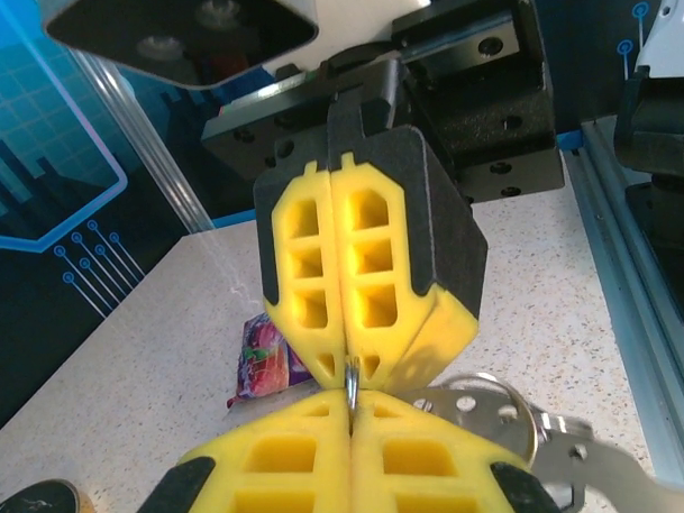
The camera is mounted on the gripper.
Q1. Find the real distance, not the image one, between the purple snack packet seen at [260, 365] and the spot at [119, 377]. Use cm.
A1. 24.7

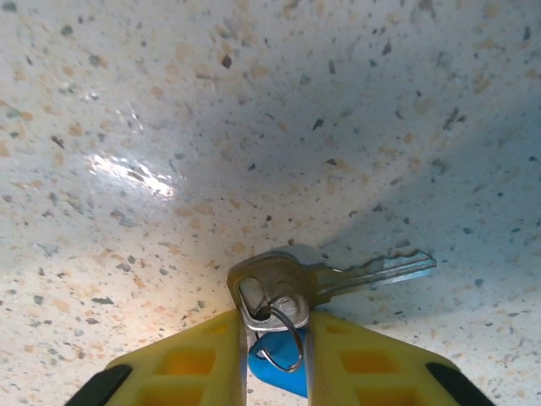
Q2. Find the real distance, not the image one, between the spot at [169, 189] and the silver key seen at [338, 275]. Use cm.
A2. 4.7

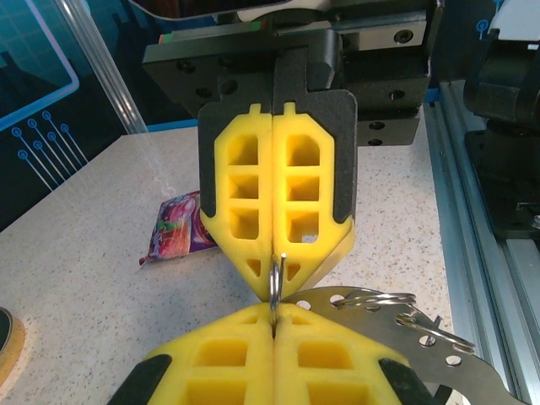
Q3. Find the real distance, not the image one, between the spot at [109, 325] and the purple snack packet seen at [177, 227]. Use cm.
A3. 12.8

